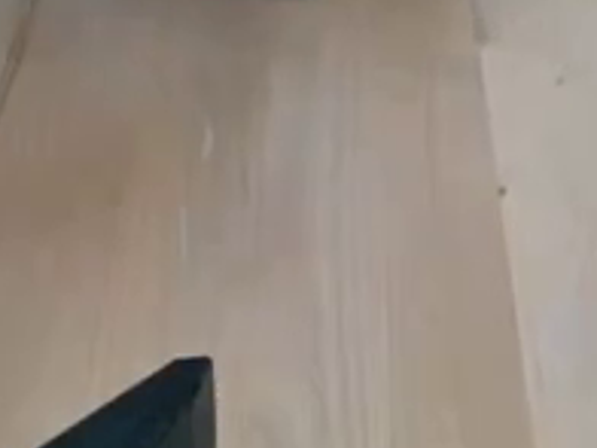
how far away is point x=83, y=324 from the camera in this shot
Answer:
0.299m
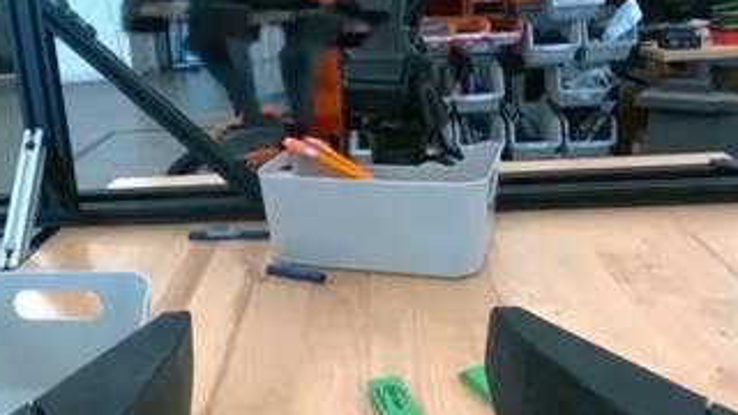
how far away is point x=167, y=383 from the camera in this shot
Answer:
0.083m
